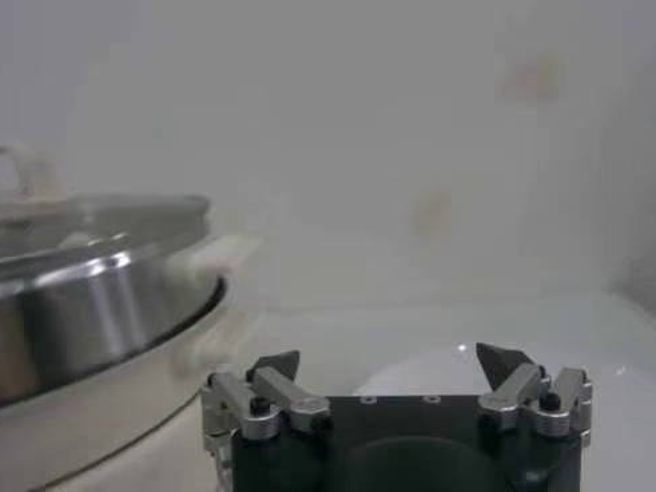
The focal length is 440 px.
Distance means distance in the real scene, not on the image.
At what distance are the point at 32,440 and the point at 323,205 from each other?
47.1 centimetres

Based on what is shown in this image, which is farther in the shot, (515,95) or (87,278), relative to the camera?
(515,95)

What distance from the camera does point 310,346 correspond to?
0.58 metres

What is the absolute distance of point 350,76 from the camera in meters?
0.61

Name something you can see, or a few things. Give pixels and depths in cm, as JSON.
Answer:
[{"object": "steamer", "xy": [67, 321], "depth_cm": 24.9}]

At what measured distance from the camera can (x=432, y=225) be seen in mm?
650

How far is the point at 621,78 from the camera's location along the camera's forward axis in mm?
567

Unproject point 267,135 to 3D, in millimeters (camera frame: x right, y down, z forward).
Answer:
(-84, -157, 643)

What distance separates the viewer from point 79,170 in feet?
2.27

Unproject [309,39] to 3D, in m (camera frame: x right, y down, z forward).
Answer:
(-0.024, -0.278, 0.602)

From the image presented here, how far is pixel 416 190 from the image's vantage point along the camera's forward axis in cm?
64.0

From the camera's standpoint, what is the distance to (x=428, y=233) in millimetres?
654

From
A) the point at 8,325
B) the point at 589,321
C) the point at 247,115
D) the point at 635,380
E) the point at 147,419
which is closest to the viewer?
the point at 8,325

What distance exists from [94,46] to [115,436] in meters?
0.57

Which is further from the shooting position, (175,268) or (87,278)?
(175,268)

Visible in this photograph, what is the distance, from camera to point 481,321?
0.59 m

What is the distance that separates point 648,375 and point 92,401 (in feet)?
1.64

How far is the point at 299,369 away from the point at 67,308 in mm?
322
